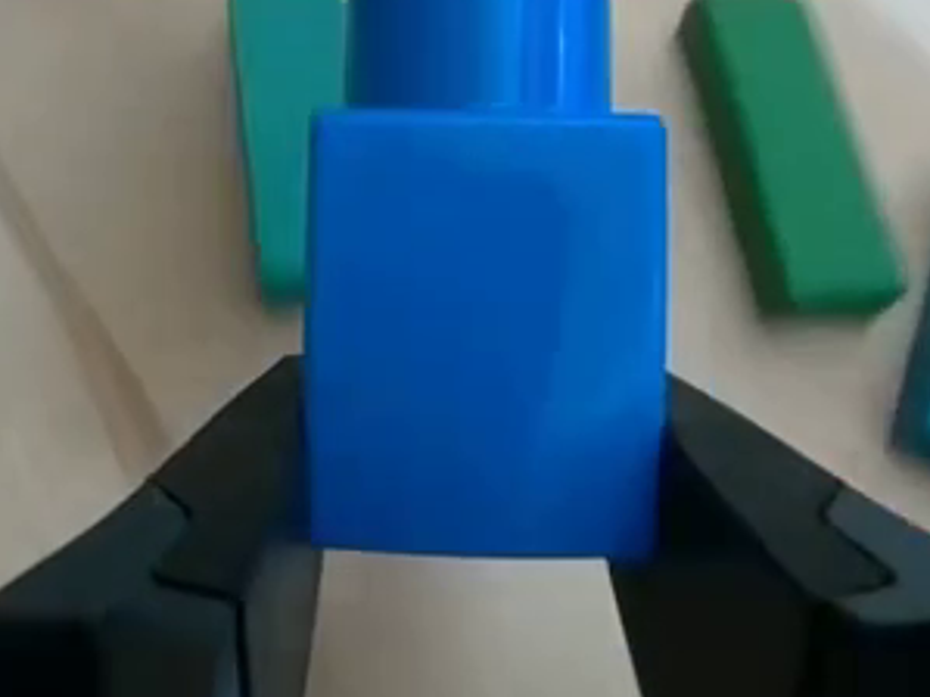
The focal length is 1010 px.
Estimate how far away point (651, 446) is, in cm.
8.5
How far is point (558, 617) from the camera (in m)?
0.165
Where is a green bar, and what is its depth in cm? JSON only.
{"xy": [813, 234], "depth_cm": 18.9}
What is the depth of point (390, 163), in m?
0.086
